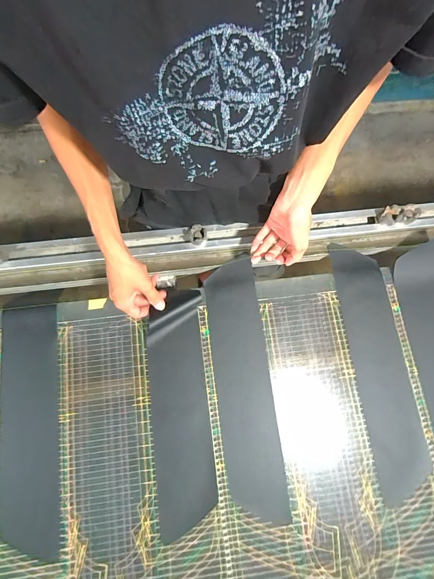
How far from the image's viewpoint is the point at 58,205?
56.92 inches

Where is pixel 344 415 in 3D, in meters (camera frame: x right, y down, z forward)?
(0.239, 0.236, 0.527)

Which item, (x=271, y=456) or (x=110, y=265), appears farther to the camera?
(x=271, y=456)

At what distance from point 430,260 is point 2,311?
86.3cm

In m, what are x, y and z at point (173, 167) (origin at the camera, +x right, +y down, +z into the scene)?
(-0.049, -0.137, 0.316)

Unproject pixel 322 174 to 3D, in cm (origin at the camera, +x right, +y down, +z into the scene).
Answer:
(15.7, -17.1, 41.8)

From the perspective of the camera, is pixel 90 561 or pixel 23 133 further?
pixel 23 133

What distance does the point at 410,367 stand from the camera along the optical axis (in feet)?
1.80

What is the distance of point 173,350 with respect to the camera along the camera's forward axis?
0.55 m

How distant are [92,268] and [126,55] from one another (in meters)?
0.43

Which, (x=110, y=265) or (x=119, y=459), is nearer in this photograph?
(x=110, y=265)

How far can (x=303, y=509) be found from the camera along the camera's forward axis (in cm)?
48.4

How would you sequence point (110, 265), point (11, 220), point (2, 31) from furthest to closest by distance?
point (11, 220) > point (110, 265) > point (2, 31)

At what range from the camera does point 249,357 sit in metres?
0.55

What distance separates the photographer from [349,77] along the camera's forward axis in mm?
291

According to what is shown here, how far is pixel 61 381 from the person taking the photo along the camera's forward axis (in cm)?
52.5

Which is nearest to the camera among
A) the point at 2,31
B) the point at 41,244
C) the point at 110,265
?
the point at 2,31

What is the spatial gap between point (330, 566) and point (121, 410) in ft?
1.43

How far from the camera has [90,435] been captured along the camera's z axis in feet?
1.65

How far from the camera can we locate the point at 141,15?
196mm

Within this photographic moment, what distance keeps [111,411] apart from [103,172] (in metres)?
0.41

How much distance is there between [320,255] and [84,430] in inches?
22.64

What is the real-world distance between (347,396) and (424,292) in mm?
277
